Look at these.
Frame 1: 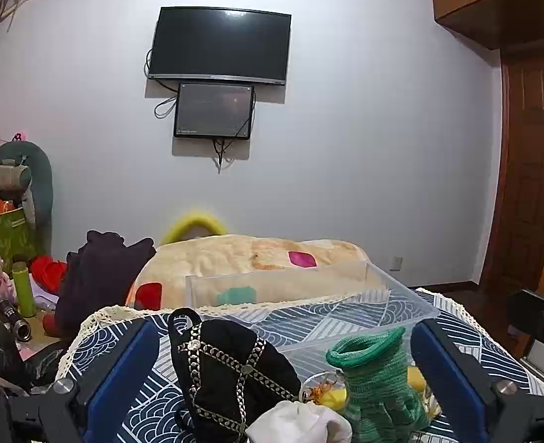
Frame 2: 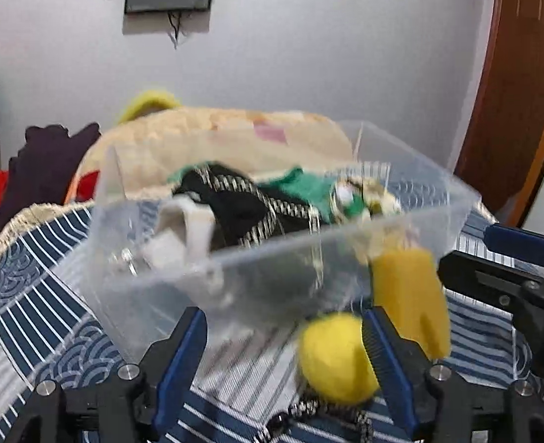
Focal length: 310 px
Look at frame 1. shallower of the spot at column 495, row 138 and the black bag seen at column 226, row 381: the black bag seen at column 226, row 381
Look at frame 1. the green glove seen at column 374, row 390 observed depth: 0.17 metres
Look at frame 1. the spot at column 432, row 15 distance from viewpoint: 1.60 metres
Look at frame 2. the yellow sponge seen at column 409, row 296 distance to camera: 0.15 metres
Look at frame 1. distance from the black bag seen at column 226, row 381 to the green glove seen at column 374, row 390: 0.10 metres
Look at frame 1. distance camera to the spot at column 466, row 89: 1.76 metres
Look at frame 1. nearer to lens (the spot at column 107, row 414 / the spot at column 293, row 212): the spot at column 107, row 414
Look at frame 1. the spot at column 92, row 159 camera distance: 1.45 metres
